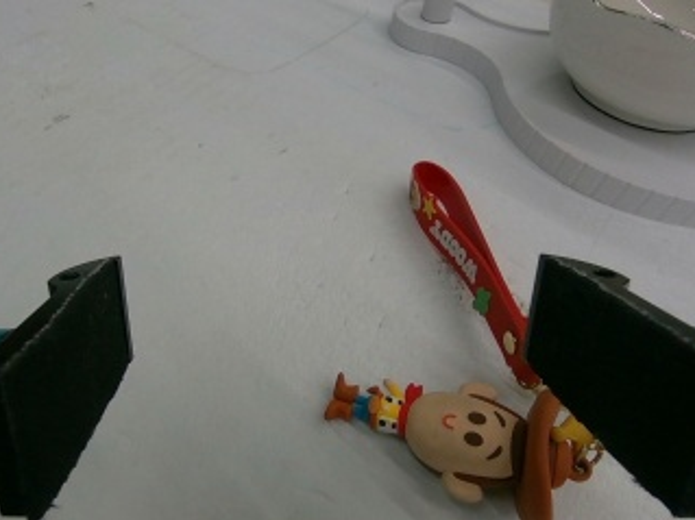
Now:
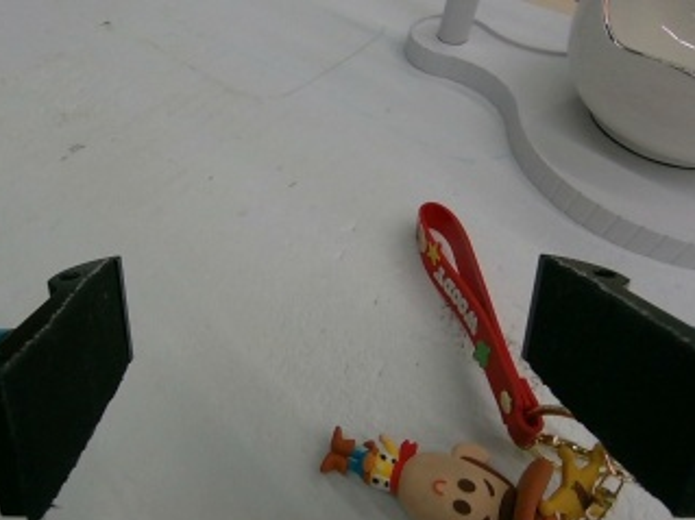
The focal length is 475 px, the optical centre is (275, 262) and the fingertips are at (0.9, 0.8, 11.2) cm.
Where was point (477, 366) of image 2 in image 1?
[477, 314]
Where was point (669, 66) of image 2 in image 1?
[653, 23]
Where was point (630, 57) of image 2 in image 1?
[612, 17]
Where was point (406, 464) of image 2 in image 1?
[412, 405]
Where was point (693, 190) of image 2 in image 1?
[680, 152]
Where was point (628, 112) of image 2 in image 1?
[613, 74]
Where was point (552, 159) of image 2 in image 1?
[539, 125]
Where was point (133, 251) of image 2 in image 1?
[123, 214]
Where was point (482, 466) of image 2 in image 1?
[490, 402]
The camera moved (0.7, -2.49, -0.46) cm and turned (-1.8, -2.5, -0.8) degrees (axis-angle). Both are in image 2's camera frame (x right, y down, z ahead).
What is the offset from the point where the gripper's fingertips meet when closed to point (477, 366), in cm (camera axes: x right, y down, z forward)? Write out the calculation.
In image 1: (477, 314)
Lens distortion: small
With the camera's turn undone = (477, 314) rotated by (1.8, 2.5, 0.8) degrees = (501, 303)
Disparity in y = 303 - 366 = -63 px
Pixels from centre = 303 - 262 = 41 px
Depth = (focal length · move down - pixels from centre · move ahead) / disparity = (475 · (-2.49) - 41 · (-0.46)) / (-63) = (-1182.75 - (-18.86)) / (-63) = -1163.89 / (-63) = 18.5 cm
Right of the camera = (x - centre x) · depth / focal length = (477 - 275) · 18.5 / 475 = 7.9 cm
Down from the camera = (y - centre y) · depth / focal length = (366 - 262) · 18.5 / 475 = 4.1 cm
From the fingertips = (right, down, depth) - fingertips = (7.9, 4.1, 18.5) - (0.9, 0.8, 11.2) = (7.0, 3.3, 7.3) cm
Is that point where the fingertips would close? no
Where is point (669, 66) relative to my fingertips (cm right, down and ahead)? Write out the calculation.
In image 1: (653, 23)
Lens distortion: small
With the camera's turn undone = (653, 23) rotated by (1.8, 2.5, 0.8) degrees = (699, 0)
Disparity in y = 0 - 66 = -66 px
Pixels from centre = 0 - 262 = -262 px
Depth = (focal length · move down - pixels from centre · move ahead) / disparity = (475 · (-2.49) - (-262) · (-0.46)) / (-66) = (-1182.75 - 120.52) / (-66) = -1303.27 / (-66) = 19.7 cm
Right of the camera ≈ 16.6 cm
Down from the camera ≈ -8.2 cm
From the fingertips = (right, down, depth) - fingertips = (16.6, -8.2, 19.7) - (0.9, 0.8, 11.2) = (15.7, -9.0, 8.5) cm
Is that point where the fingertips would close? no
